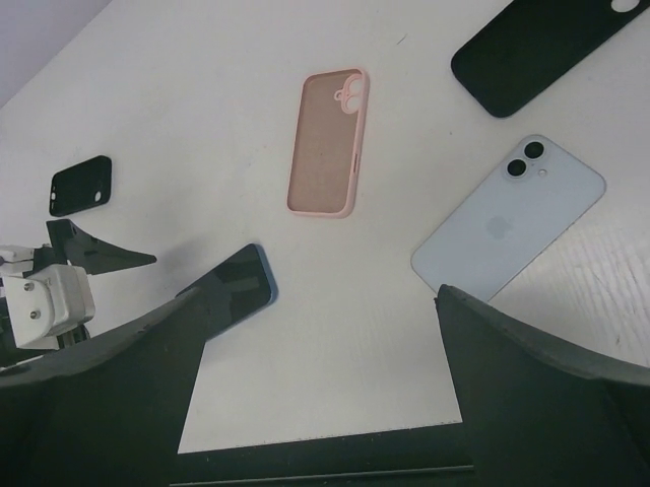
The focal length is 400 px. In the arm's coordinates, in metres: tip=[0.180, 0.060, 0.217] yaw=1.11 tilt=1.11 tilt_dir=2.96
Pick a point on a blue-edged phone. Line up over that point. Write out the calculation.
Blue-edged phone: pixel (240, 288)
Where the gripper would land: (447, 303)
Gap right in the picture ≈ -0.219 m
Gap up in the picture ≈ 0.018 m
Picture right, in the arm's axes = (cos(yaw), sin(yaw)) = (cos(1.11), sin(1.11)) = (0.445, 0.896)
Picture up, in the arm's axes = (-sin(yaw), cos(yaw)) = (-0.896, 0.445)
Move = gap right × picture right + gap up × picture up = -0.219 × (0.445, 0.896) + 0.018 × (-0.896, 0.445) = (-0.114, -0.188) m
New position = tip + move = (0.180, 0.060) + (-0.114, -0.188) = (0.066, -0.128) m
Distance to move = √((-0.114)² + (-0.188)²) = 0.220 m
Already lined up (within 0.02 m)? 0.220 ≥ 0.02, so no
